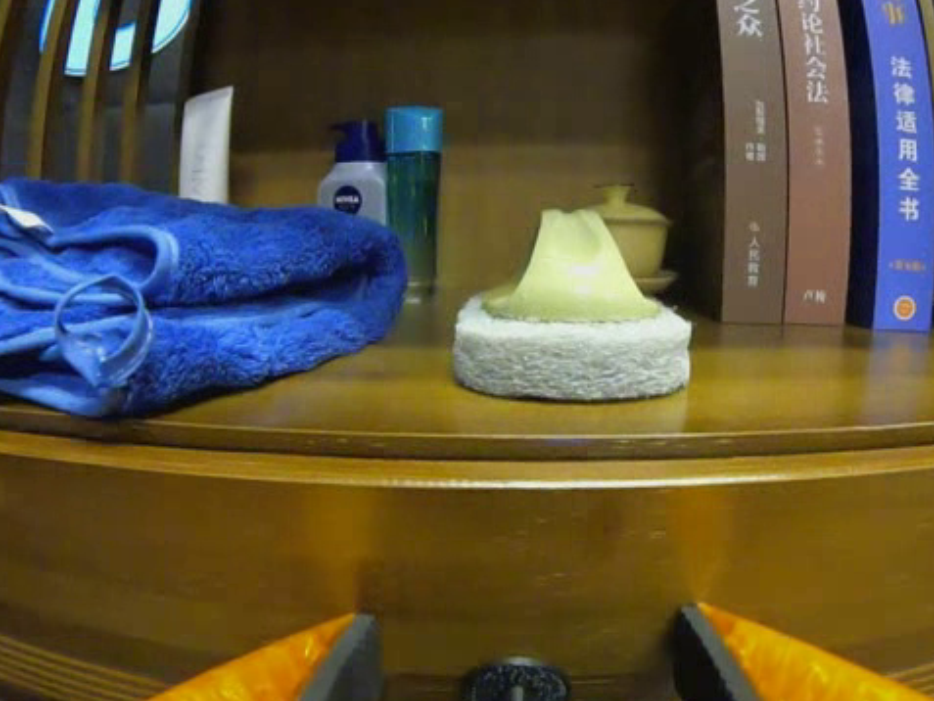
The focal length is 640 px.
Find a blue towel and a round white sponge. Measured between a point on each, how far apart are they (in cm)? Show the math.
Blue towel: at (208, 324), depth ≈ 16.9 cm
Round white sponge: at (521, 359), depth ≈ 17.3 cm
Difference across the image ≈ 9.1 cm
Depth difference = 17.3 − 16.9 = 0.4 cm
Total distance = √(difference across the image² + depth difference²) = √(9.1² + 0.4²) = 9.1 cm
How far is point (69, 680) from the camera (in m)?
0.13
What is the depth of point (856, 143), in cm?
30.5
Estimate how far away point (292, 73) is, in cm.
43.7
